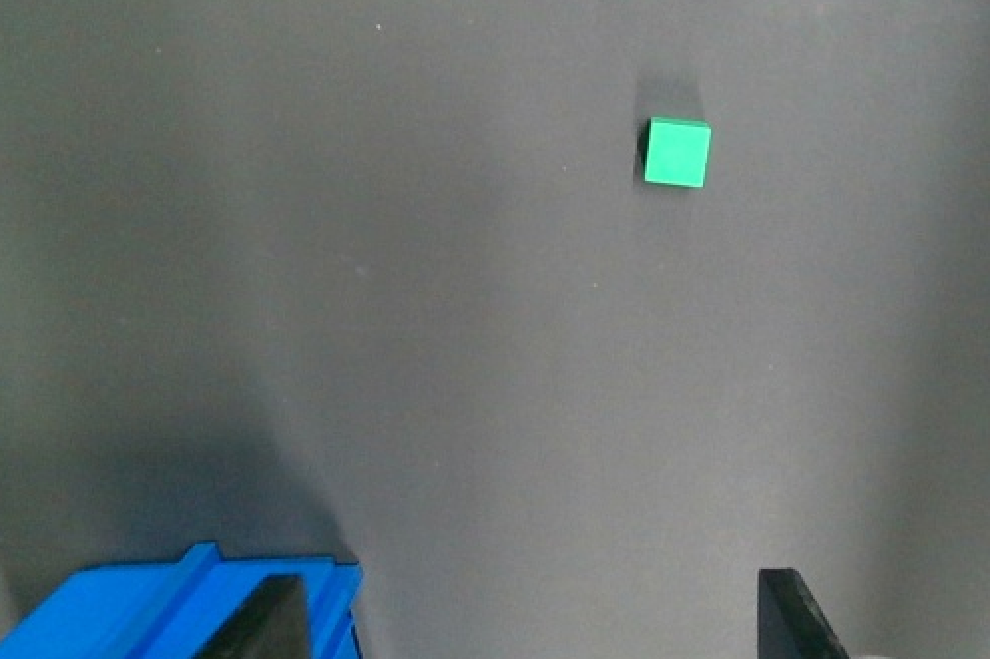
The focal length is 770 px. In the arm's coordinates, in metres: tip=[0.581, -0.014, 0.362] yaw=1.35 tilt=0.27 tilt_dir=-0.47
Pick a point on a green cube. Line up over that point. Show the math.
Green cube: at (678, 154)
Going straight down, the gripper lands at: (603, 233)
Gap right in the image ≈ 0.047 m
Gap up in the image ≈ 0.056 m
Image right, in the arm's axes = (cos(yaw), sin(yaw)) = (cos(1.35), sin(1.35)) = (0.219, 0.976)
Image up, in the arm's axes = (-sin(yaw), cos(yaw)) = (-0.976, 0.219)
Move = gap right × image right + gap up × image up = 0.047 × (0.219, 0.976) + 0.056 × (-0.976, 0.219) = (-0.044, 0.058) m
New position = tip + move = (0.581, -0.014) + (-0.044, 0.058) = (0.537, 0.044) m
Distance to move = √((-0.044)² + 0.058²) = 0.073 m
Lined up before the move (within 0.02 m)? 0.073 ≥ 0.02, so no
